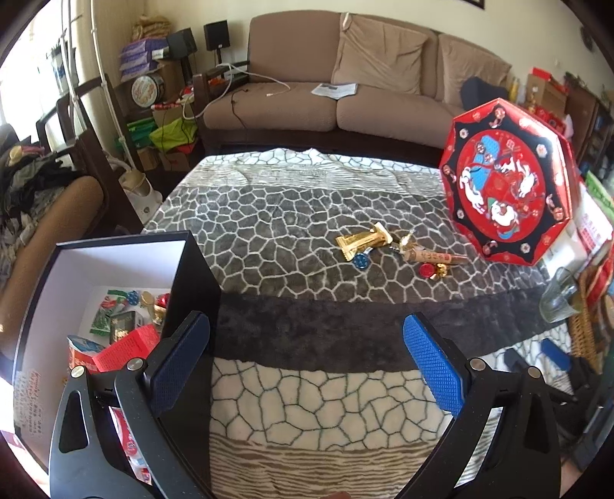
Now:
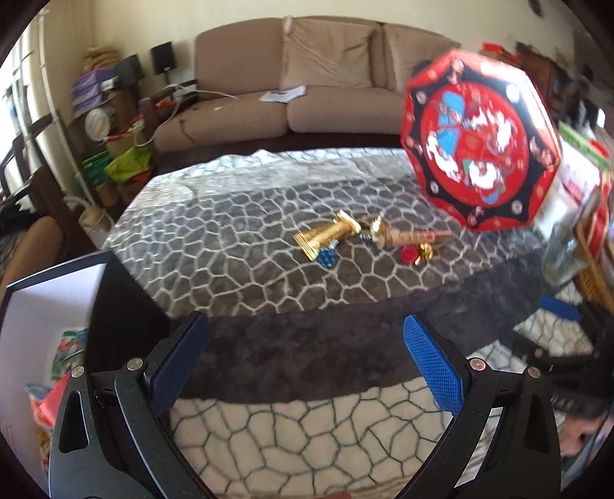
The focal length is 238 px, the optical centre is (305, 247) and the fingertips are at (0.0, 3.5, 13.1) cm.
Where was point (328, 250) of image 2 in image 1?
[363, 255]
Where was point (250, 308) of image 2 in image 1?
[293, 292]
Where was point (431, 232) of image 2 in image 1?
[449, 254]
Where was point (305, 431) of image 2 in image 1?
[322, 395]
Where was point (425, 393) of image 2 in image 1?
[418, 383]
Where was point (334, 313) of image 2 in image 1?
[359, 307]
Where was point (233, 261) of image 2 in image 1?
[282, 250]
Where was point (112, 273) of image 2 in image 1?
[190, 252]
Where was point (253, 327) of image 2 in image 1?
[294, 308]
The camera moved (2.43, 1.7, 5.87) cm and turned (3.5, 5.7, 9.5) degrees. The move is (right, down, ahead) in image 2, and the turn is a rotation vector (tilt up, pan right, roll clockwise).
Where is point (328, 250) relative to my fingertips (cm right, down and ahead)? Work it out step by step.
Same point in image 1: (363, 255)
Lens distortion: too large to triangulate
Estimated depth ≈ 27.7 cm
Right of the camera = (x − centre x) × depth / focal length = (328 − 305) × 27.7 / 238 = 2.7 cm
Down from the camera = (y − centre y) × depth / focal length = (250 − 247) × 27.7 / 238 = 0.3 cm
From the fingertips = (right, down, depth) − fingertips = (2.7, 0.3, 27.7) − (0.0, 3.5, 13.1) = (2.7, -3.2, 14.6) cm
Would the fingertips close on that exact spot? no
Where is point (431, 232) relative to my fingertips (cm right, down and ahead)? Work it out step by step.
Same point in image 1: (449, 254)
Lens distortion: too large to triangulate
Estimated depth ≈ 28.3 cm
Right of the camera ≈ 16.8 cm
Down from the camera ≈ -1.9 cm
From the fingertips = (right, down, depth) − fingertips = (16.8, -1.9, 28.3) − (0.0, 3.5, 13.1) = (16.8, -5.4, 15.2) cm
Would the fingertips close on that exact spot? no
